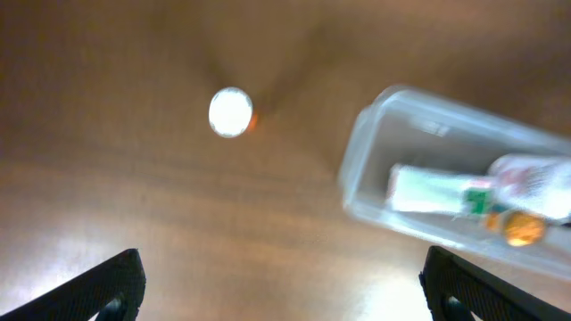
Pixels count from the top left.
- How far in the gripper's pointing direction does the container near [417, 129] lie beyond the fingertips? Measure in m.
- 0.291 metres in the pointing direction.
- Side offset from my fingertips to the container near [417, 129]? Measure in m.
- I'd say 0.173 metres to the right.
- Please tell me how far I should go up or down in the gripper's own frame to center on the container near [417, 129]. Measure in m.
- Go 0.059 metres down.
